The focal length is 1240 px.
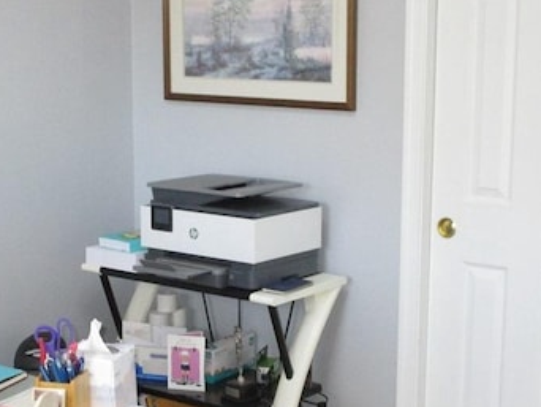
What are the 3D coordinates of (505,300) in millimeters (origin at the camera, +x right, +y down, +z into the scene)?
(679, 280, 3641)

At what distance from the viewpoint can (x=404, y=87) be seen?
3690mm

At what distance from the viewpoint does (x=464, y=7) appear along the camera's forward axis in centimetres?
361

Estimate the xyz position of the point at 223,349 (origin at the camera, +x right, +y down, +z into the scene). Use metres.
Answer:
(-0.15, 0.46, 3.89)

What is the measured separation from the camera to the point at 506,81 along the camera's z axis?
11.7ft

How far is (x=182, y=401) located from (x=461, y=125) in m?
1.17

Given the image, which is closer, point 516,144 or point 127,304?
point 516,144

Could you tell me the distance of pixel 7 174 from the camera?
12.9ft

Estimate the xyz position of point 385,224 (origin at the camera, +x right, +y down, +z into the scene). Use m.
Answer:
(0.35, 0.06, 3.79)

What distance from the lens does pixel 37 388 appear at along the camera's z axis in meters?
2.42

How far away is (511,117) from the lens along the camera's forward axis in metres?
3.57

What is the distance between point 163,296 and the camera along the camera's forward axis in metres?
4.04

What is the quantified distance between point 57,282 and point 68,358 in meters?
1.68

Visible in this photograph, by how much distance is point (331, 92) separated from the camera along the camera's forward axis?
383 cm

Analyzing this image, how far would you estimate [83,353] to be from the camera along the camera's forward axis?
2.51m

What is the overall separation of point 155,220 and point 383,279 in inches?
28.2

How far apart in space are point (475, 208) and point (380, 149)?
0.34 m

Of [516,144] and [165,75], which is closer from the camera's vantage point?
[516,144]

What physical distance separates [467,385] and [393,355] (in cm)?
24

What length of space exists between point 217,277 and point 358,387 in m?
0.63
